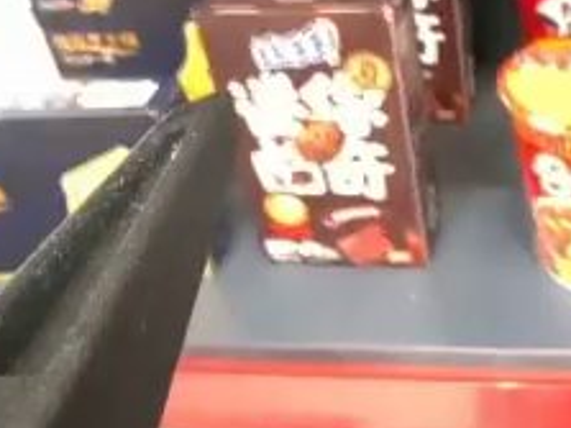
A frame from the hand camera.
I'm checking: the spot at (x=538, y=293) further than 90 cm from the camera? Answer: No
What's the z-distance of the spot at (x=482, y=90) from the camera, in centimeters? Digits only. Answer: 55.2
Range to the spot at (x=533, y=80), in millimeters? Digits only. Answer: 358
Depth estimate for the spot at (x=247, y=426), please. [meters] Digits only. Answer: 0.428
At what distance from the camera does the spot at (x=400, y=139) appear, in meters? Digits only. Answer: 0.385
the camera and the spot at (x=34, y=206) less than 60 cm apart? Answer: Yes
